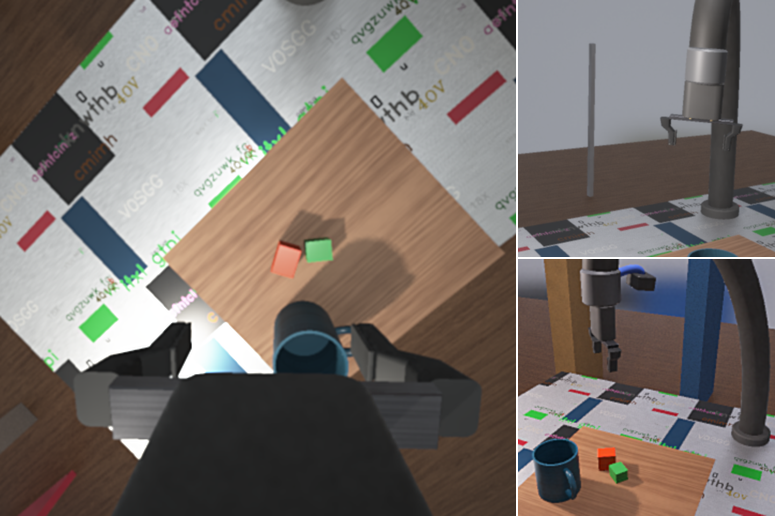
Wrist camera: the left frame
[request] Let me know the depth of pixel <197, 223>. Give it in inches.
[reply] 14.3 in
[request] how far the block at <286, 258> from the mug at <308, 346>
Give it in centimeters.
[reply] 13.9 cm
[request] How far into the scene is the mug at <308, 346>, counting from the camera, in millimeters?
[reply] 385 mm
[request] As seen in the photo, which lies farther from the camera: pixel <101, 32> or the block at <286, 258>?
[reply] pixel <101, 32>
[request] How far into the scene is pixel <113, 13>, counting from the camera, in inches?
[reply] 43.3 in
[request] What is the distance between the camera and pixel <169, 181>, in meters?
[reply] 0.355 m
